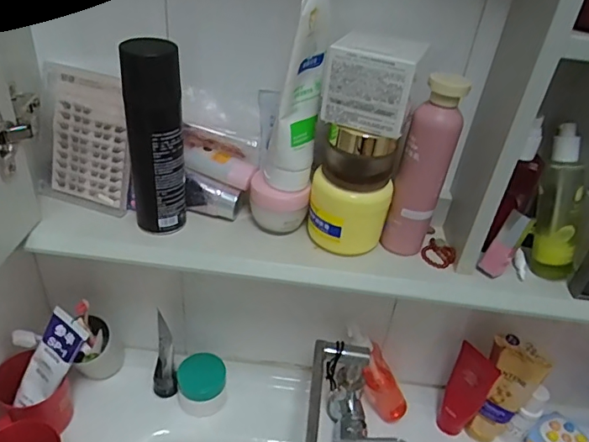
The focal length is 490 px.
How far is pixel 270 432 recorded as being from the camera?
70.7 centimetres

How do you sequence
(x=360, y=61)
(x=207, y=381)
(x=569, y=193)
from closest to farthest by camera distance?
(x=360, y=61)
(x=569, y=193)
(x=207, y=381)

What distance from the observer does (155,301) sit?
28.90 inches

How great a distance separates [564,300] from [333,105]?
1.015 ft

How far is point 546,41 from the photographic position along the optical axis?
368mm

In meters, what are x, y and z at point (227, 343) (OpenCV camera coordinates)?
(-0.104, 0.188, 0.760)

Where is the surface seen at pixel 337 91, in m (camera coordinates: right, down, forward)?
(0.037, -0.111, 0.421)

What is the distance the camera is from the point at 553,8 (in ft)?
1.188

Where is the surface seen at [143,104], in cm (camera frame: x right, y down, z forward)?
(-13.3, -10.2, 43.4)

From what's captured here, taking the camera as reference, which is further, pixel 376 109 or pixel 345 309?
pixel 345 309

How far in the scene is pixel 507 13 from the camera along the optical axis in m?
0.439

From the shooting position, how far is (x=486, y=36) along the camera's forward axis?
45.7cm

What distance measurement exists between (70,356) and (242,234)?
0.282 meters

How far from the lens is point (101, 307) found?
726 millimetres

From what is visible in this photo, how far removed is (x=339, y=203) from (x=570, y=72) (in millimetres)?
218

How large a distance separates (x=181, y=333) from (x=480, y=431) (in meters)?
0.465

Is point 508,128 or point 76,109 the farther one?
point 76,109

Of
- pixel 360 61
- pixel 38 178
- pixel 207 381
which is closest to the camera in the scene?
pixel 360 61

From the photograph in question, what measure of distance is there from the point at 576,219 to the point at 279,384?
18.53 inches

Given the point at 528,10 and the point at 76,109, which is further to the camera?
the point at 76,109

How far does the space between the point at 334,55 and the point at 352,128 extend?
65 mm

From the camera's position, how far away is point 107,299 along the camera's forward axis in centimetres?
72.6

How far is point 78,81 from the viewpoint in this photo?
50.5cm
